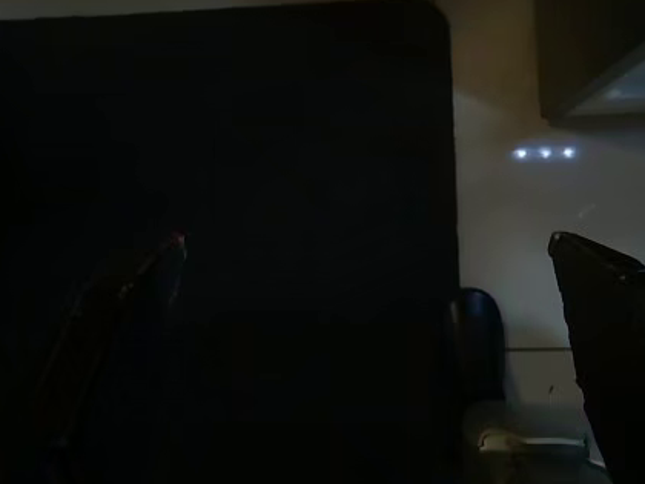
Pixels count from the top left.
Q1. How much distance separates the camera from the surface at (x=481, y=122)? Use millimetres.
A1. 640 millimetres

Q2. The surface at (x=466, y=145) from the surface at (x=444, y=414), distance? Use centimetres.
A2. 27.3 centimetres

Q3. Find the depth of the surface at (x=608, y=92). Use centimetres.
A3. 51.1 centimetres

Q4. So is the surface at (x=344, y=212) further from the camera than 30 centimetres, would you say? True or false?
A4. true

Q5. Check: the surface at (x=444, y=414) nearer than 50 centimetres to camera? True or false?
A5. false

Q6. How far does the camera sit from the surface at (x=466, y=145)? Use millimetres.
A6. 641 millimetres

